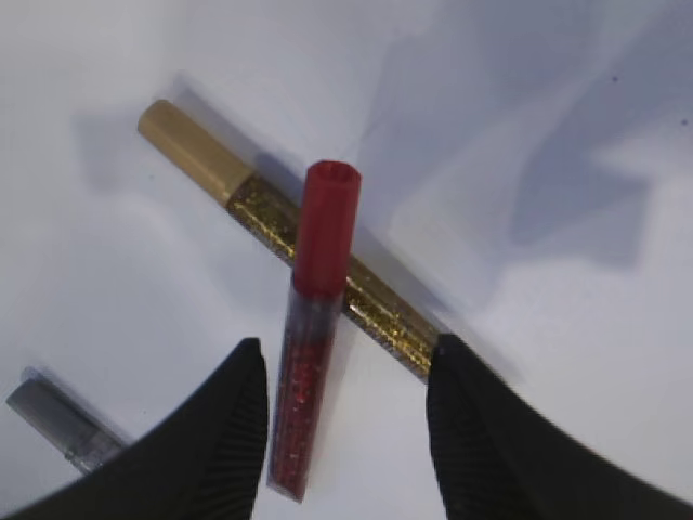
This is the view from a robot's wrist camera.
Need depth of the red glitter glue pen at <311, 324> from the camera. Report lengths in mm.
Depth: 141 mm.

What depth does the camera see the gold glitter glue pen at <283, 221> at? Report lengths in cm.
15 cm from the camera.

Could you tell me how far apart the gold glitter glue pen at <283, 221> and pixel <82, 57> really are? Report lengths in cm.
About 8 cm.

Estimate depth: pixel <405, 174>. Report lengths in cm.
Roughly 14 cm.

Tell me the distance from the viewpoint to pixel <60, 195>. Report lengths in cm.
That's 18 cm.

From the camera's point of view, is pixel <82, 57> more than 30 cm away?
no

